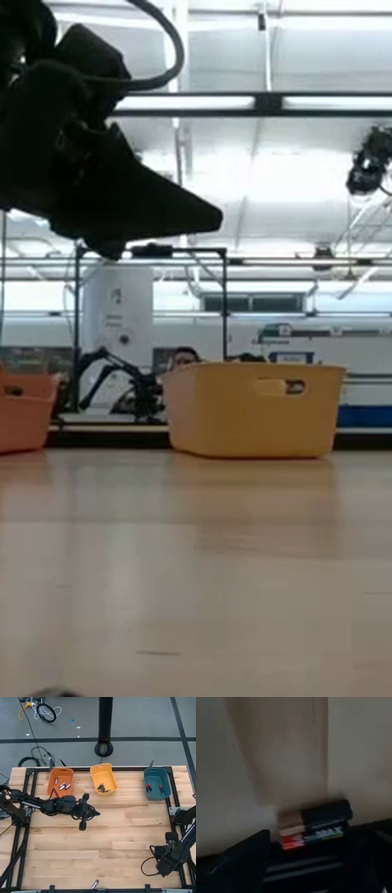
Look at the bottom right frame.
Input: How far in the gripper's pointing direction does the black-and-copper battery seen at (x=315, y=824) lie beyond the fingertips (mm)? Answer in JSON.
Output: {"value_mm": 17}
